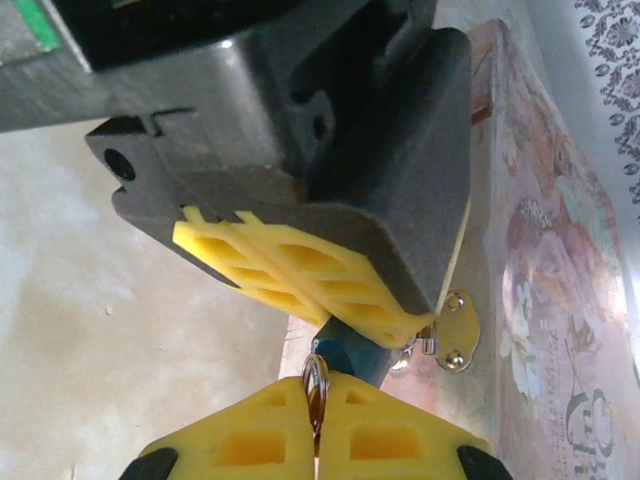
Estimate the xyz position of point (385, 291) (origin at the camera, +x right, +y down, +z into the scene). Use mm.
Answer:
(11, 9, 71)

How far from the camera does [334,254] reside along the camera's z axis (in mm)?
63

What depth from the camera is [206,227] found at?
0.222ft

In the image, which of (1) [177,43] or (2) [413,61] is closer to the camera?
(1) [177,43]

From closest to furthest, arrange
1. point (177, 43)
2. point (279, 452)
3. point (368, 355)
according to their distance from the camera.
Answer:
1. point (177, 43)
2. point (279, 452)
3. point (368, 355)

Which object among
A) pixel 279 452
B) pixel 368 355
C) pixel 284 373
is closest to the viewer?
pixel 279 452

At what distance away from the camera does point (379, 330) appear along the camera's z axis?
3.62 inches

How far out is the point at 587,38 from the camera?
50.3cm

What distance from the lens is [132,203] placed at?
7.1cm

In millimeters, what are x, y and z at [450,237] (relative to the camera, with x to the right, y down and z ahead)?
(24, 0, 80)

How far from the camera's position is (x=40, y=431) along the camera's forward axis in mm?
126

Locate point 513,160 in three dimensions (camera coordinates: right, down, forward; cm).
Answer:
(7.9, -3.3, 17.7)

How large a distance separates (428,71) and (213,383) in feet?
0.46

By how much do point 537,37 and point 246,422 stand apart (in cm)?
61.3

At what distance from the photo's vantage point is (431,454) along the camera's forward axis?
62 millimetres

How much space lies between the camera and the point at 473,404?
0.426 feet

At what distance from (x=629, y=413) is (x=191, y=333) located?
0.704 ft

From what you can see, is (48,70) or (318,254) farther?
(318,254)

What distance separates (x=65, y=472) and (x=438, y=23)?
1.230 ft

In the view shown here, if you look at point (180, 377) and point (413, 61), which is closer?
point (413, 61)

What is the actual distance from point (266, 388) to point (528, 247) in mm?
132

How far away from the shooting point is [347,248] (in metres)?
0.06

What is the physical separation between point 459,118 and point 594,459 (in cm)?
17.2
